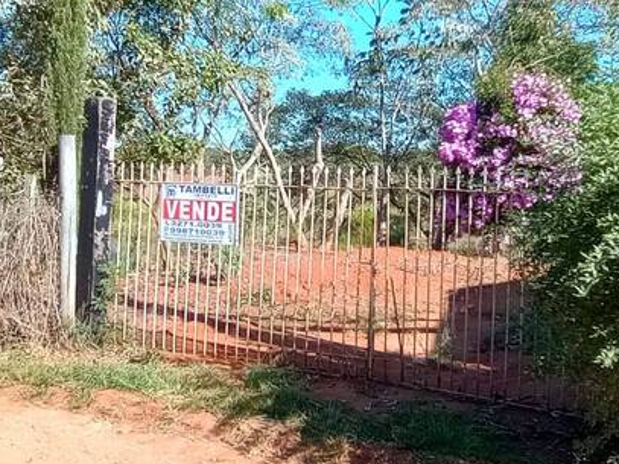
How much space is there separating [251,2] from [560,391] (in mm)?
11254

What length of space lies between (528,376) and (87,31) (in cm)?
616

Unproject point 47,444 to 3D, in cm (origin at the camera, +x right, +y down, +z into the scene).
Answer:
(-184, 150, 576)

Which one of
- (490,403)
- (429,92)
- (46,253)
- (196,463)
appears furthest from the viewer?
(429,92)

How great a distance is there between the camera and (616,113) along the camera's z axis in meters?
4.35

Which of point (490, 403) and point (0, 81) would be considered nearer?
point (490, 403)

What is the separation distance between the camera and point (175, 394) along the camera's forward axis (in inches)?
262

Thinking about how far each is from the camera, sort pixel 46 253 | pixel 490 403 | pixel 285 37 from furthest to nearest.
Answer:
pixel 285 37
pixel 46 253
pixel 490 403

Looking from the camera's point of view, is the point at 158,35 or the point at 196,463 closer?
the point at 196,463

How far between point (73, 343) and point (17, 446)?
7.06ft

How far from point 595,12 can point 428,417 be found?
54.1ft

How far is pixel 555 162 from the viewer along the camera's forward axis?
4.69 m

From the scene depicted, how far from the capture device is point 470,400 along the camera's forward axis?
21.3ft

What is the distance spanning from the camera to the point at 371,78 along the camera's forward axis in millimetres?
21632

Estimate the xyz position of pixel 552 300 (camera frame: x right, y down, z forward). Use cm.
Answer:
(145, 41, 460)

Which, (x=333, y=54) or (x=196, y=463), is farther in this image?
(x=333, y=54)

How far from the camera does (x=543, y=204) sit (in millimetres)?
4744

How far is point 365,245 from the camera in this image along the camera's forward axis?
868cm

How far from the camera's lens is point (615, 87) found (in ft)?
14.9

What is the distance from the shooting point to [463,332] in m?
8.55

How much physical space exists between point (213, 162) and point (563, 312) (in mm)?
15301

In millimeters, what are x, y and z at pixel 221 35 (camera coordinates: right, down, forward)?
(-1693, -3775, 14925)

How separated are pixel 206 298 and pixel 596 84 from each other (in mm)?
4634
